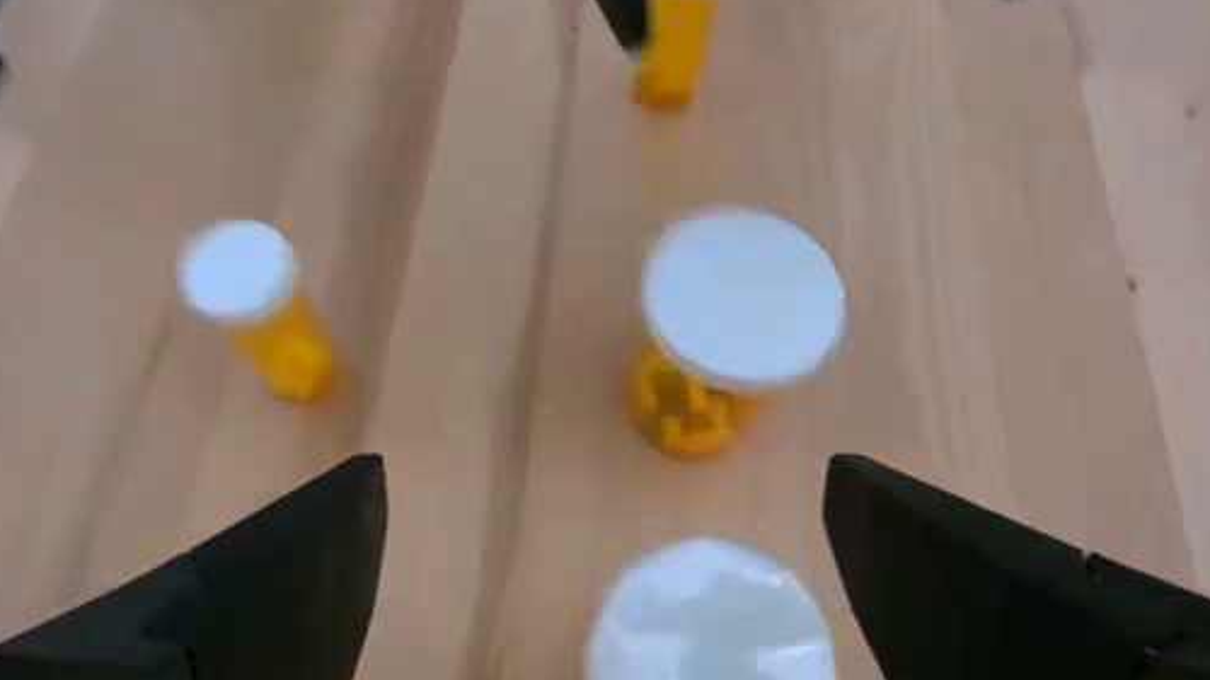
Toward the round white cap at column 744, row 284: must the small bottle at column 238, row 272 shift left or right in the frame?
(A) right
(B) left
Answer:
(A)
Does the round white cap at column 744, row 284 measure wider than 6 centimetres?
(A) No
(B) Yes
Answer:
(A)
Given a 1.2 centimetres finger opening, is the small bottle too wide?
(A) Yes
(B) No
Answer:
(A)
